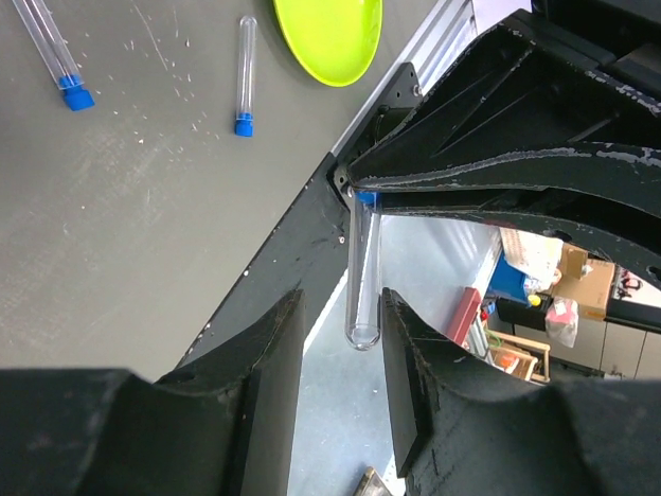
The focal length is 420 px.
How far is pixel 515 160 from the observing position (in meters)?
0.126

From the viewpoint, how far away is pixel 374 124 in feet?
1.474

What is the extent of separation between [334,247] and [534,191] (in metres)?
0.307

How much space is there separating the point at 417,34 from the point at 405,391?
52.7 centimetres

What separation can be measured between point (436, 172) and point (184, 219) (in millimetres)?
212

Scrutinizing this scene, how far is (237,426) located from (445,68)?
0.623 m

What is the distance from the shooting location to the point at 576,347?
3.736 m

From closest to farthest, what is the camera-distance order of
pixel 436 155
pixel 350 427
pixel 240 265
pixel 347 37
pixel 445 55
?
pixel 436 155 < pixel 240 265 < pixel 347 37 < pixel 350 427 < pixel 445 55

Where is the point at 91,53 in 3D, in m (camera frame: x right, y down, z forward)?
(-0.136, -0.111, 0.236)

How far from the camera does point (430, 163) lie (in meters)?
0.151

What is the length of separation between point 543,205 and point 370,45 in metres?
0.334

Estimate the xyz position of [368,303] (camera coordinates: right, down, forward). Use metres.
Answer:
(0.013, 0.019, 0.139)

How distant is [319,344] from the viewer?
17.87 inches

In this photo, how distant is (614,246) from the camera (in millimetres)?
131

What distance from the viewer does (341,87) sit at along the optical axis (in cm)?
41.4

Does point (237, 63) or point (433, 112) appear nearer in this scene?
point (433, 112)

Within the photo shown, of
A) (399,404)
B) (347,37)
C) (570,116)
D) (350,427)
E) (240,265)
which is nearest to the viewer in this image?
(399,404)

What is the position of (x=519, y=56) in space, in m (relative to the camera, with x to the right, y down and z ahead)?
(0.066, -0.066, 0.141)

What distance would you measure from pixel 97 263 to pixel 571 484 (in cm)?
28.2

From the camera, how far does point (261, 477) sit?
7.4 cm

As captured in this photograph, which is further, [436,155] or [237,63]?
[237,63]

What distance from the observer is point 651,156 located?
97mm

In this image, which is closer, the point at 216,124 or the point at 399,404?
the point at 399,404
